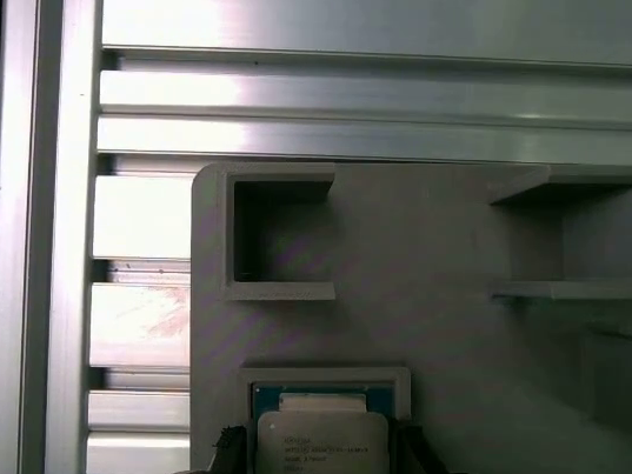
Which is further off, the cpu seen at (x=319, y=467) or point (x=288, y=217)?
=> point (x=288, y=217)
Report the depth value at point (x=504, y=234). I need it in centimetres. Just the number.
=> 17.3
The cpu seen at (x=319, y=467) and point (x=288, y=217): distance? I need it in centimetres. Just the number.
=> 8.5
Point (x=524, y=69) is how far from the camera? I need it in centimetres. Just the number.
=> 18.7
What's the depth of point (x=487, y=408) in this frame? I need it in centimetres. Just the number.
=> 16.8
